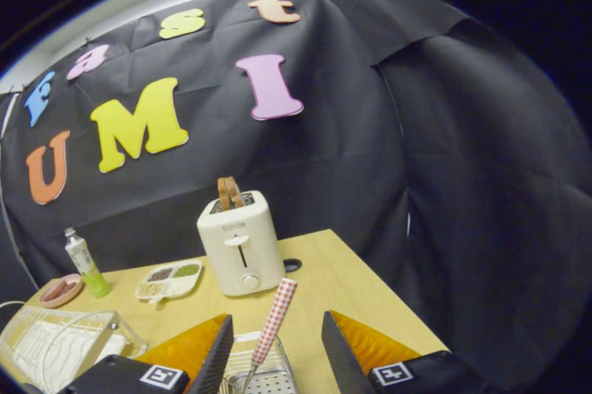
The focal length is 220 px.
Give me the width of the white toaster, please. 123 mm.
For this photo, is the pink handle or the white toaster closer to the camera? The pink handle.
